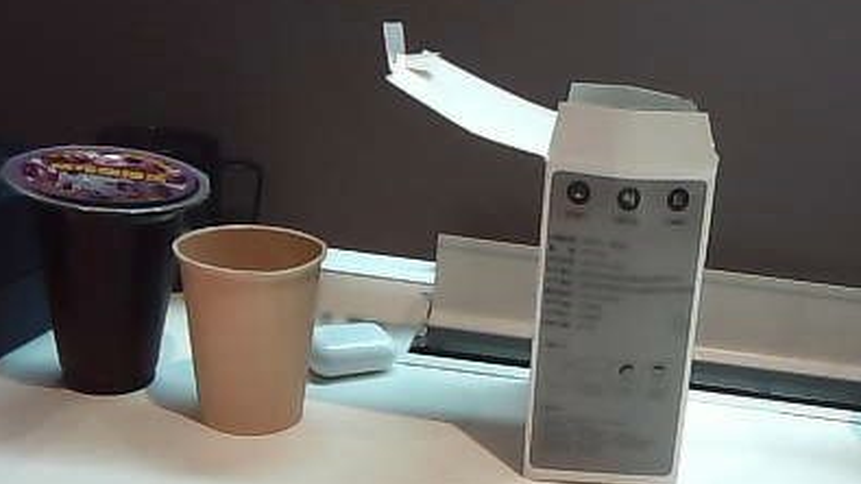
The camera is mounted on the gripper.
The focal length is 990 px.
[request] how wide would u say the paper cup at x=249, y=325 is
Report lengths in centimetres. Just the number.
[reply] 5.8
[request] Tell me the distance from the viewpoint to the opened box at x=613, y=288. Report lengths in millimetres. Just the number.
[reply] 466
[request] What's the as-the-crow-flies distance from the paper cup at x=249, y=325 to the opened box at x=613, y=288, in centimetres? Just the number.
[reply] 18.0
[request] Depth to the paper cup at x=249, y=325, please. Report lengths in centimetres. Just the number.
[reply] 48.6
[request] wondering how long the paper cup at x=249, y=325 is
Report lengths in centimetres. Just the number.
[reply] 11.1
